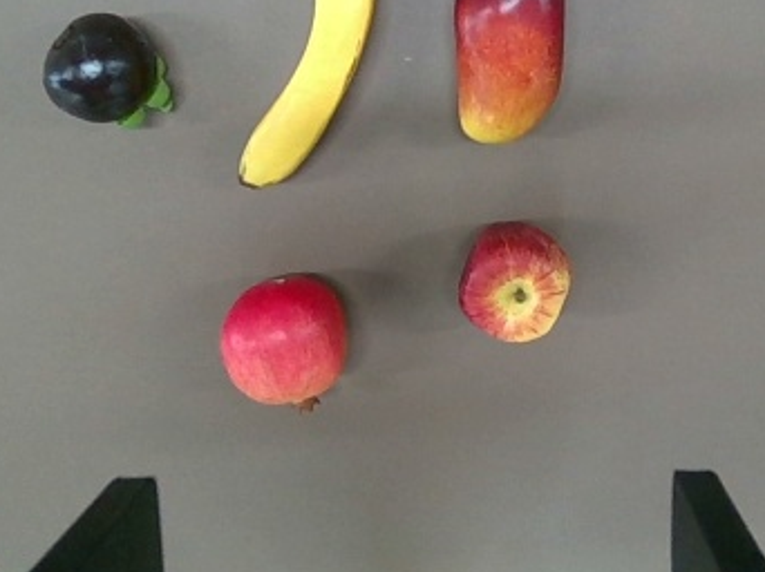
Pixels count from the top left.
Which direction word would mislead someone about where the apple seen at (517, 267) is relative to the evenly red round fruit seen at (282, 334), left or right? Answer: left
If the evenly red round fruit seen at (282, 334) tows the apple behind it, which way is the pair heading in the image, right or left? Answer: left
